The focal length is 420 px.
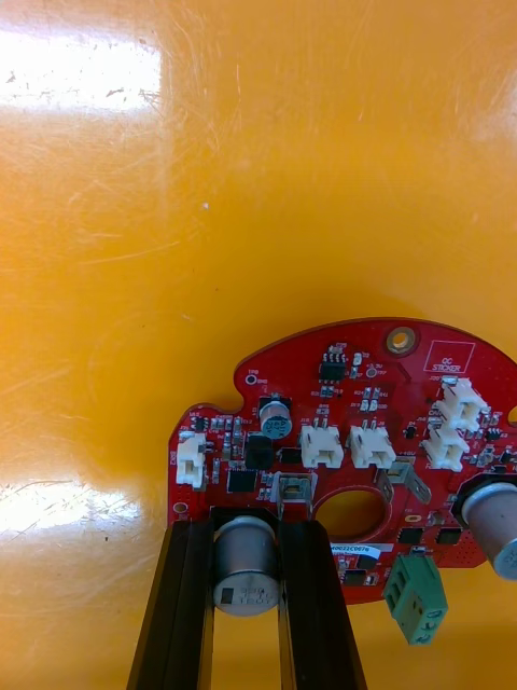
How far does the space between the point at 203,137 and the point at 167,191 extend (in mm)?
13

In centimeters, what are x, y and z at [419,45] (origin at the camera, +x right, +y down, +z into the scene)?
(3.5, -5.9, 8.5)

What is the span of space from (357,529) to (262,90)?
0.359 ft

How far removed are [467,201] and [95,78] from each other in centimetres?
8.2

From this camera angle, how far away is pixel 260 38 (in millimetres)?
81

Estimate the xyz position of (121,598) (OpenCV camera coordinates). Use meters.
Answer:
(-0.035, 0.073, 0.116)

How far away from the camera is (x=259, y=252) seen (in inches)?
3.68

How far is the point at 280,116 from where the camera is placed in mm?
85

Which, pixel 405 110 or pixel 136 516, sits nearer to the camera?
pixel 405 110

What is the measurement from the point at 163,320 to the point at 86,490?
0.048 meters

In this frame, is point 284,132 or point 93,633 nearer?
point 284,132

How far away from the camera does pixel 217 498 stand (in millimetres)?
102

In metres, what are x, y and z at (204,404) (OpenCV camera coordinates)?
(-0.010, 0.016, 0.096)

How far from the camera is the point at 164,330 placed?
0.316ft

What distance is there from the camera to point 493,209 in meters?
0.096

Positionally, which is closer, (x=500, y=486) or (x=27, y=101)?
(x=27, y=101)

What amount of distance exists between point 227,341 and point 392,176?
2.03 inches

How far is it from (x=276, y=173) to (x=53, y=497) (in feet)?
0.305

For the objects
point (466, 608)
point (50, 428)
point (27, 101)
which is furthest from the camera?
point (466, 608)

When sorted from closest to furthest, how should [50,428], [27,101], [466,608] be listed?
1. [27,101]
2. [50,428]
3. [466,608]

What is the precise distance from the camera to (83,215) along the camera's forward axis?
86 mm

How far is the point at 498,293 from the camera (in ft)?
0.339

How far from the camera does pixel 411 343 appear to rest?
89mm
